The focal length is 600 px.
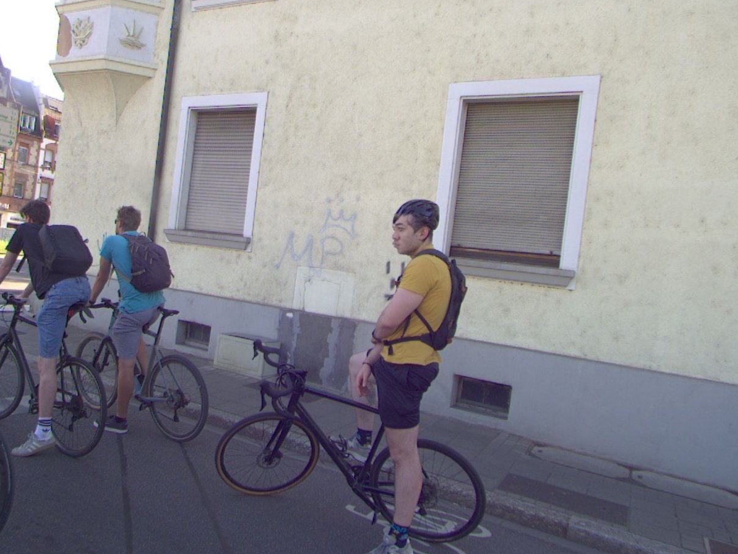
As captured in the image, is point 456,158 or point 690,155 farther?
point 456,158

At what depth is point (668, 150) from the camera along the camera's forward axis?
20.2 feet

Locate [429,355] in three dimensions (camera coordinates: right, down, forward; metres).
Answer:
(0.32, 0.41, 3.34)

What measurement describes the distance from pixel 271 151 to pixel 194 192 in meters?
1.51

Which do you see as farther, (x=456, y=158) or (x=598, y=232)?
(x=456, y=158)

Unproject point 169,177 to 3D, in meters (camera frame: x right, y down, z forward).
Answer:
(-2.97, -1.43, 8.64)

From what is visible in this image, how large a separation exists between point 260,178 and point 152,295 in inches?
135

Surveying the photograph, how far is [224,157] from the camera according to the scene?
27.7ft

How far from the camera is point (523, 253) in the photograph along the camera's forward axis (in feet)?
22.3

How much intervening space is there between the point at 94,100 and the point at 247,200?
134 inches

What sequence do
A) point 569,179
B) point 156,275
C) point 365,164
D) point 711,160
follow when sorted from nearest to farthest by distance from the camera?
point 156,275 → point 711,160 → point 569,179 → point 365,164

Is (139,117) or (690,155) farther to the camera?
(139,117)

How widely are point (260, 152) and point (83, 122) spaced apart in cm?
366

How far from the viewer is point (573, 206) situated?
6444 mm

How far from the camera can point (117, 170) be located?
9.09m

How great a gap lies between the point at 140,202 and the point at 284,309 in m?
3.08

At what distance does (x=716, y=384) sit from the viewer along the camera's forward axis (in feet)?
19.3

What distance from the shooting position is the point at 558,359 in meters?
6.39

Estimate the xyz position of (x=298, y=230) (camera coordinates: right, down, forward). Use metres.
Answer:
(-0.94, -0.57, 7.73)

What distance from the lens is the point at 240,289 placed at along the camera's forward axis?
8020mm

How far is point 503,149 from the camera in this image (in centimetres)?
690

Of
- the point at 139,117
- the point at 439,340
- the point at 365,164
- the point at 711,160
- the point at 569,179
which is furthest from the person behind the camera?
the point at 139,117

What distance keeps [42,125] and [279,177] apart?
6632 cm
